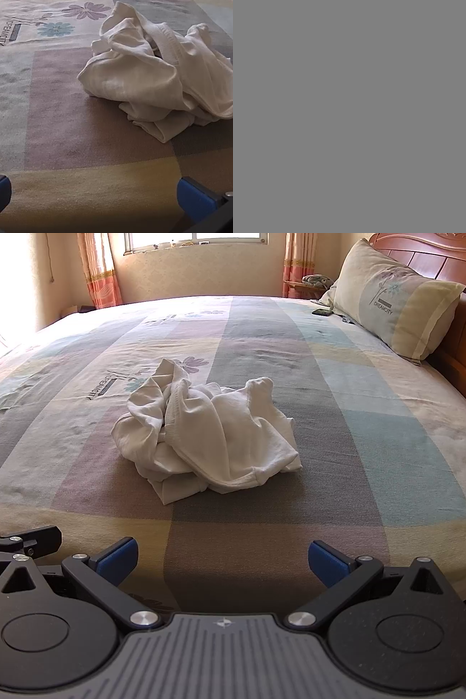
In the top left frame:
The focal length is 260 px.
[request] Could you estimate how far the crumpled white cotton garment at (161, 79) is from the camera? Give it in m. Digits only.
[reply] 0.256
[request] How far does the spot at (184, 203) lie from the point of view of this shot? Give it in m. Digits only.
[reply] 0.131
[request] If you measured straight from the crumpled white cotton garment at (161, 79) to the spot at (135, 56) with a ruler, what would you get? Give it in m. Digits only.
[reply] 0.042
[request] How far off is the spot at (135, 56) from whoever took this picture? Give it in m. Digits only.
[reply] 0.276
[request] Work out how far the spot at (96, 119) is from the camera's viewpoint. Give it in m. Digits only.
[reply] 0.312
[request] camera to the spot at (89, 70) distance pls
Give it in m. Digits only.
[reply] 0.308
